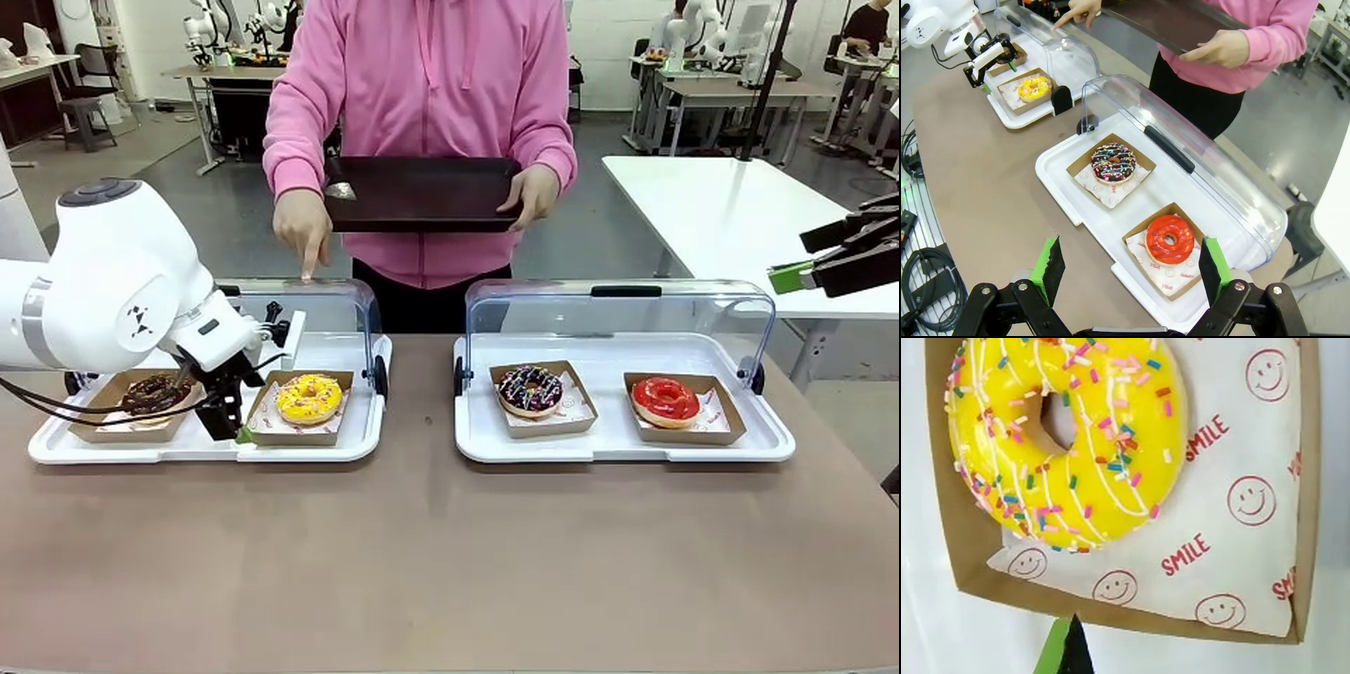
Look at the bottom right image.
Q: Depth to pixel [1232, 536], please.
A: Approximately 18.7 centimeters
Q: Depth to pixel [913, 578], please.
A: Approximately 27.4 centimeters
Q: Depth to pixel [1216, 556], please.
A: Approximately 19.0 centimeters
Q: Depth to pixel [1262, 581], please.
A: Approximately 18.7 centimeters
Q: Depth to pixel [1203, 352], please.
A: Approximately 17.3 centimeters
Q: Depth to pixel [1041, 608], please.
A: Approximately 19.6 centimeters
